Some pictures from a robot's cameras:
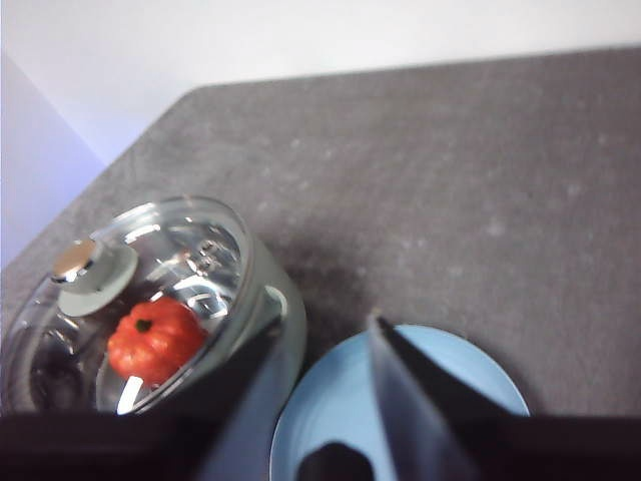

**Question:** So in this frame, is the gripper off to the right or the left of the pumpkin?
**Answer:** right

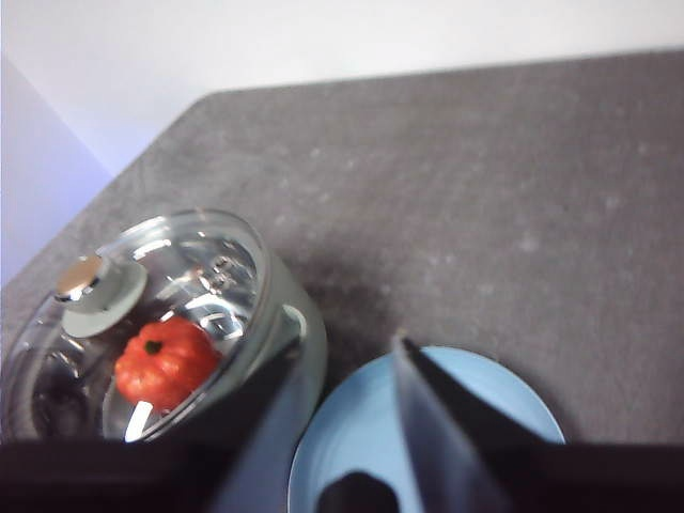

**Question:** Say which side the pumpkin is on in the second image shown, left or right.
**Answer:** left

